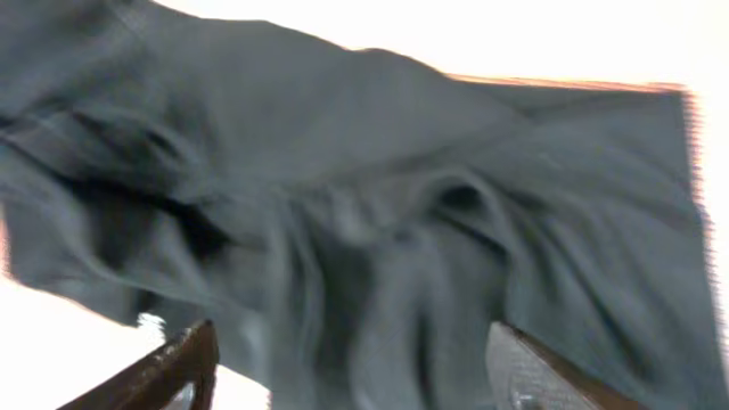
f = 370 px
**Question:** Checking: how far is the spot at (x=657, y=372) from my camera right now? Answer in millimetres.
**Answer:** 148 millimetres

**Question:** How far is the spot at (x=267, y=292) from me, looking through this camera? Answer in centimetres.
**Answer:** 20.6 centimetres

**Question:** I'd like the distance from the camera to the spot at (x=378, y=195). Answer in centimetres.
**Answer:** 18.2 centimetres

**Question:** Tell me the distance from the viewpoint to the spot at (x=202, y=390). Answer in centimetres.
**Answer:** 8.4 centimetres

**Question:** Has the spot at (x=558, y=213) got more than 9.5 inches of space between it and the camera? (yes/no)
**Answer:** no

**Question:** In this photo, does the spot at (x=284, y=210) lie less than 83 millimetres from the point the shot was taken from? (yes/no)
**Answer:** no

